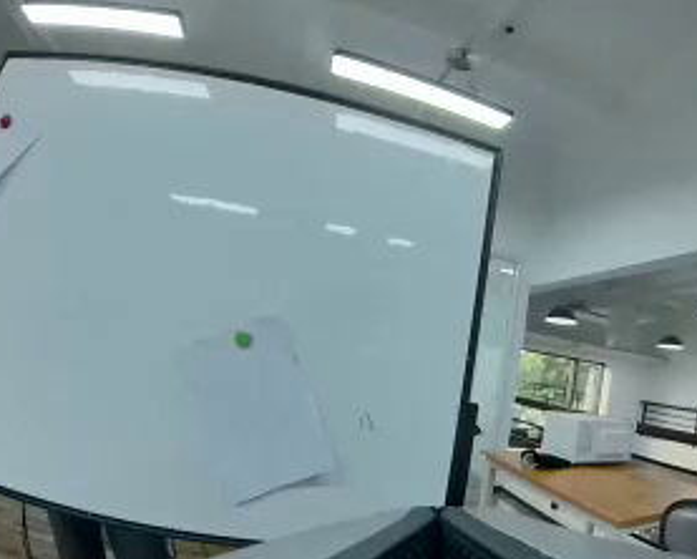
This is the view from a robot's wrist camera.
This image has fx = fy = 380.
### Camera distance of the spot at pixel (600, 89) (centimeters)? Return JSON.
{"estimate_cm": 265}

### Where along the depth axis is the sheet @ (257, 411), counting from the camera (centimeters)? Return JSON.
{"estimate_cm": 66}

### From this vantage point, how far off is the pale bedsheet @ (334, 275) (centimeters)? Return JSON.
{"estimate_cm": null}

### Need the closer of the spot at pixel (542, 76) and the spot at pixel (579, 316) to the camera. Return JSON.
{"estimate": "spot at pixel (542, 76)"}

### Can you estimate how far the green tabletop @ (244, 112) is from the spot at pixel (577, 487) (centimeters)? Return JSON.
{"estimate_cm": null}

